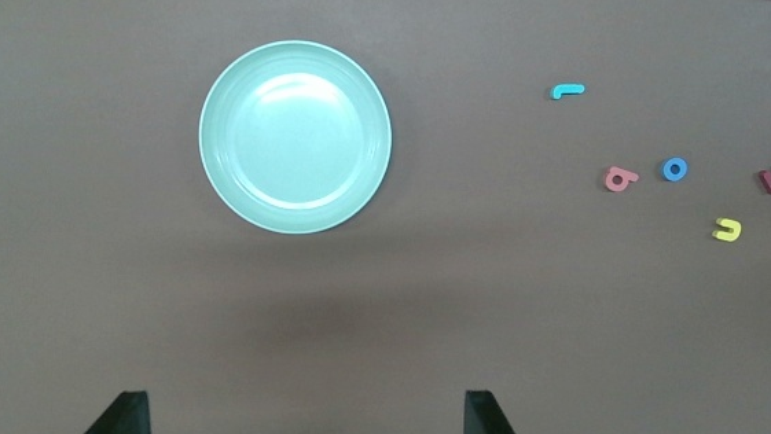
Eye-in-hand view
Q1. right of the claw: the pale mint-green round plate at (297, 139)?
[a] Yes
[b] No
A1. b

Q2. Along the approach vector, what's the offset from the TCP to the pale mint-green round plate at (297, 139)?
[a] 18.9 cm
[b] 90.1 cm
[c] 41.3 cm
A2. c

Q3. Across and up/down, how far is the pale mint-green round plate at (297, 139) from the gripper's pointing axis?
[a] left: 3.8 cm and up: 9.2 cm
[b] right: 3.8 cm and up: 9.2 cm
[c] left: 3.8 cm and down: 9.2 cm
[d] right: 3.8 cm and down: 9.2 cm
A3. a

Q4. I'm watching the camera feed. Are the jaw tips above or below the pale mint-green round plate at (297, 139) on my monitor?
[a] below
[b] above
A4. a

